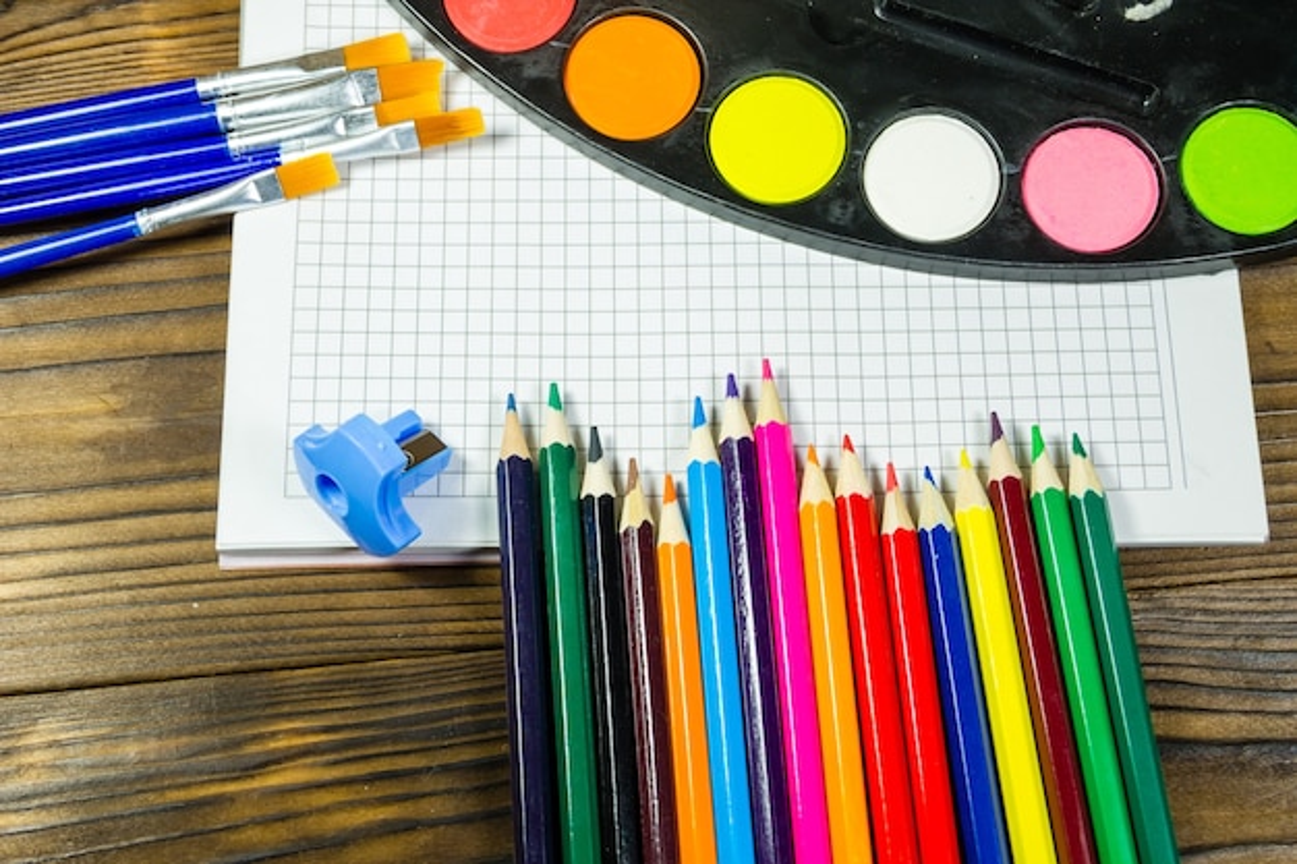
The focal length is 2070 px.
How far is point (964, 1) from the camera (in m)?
0.394
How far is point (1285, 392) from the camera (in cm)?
38.8
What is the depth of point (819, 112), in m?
0.389
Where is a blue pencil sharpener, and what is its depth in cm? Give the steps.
Pixel: (369, 475)
Opposite edges: (293, 454), (429, 479)
Apparent span = √((429 − 293)² + (479 − 454)²) = 138 px
Physical span ≈ 2.4 cm
Distance from the camera = focal length × physical span ÷ apparent span = 2070 × 2.4 ÷ 138 = 36.0 cm
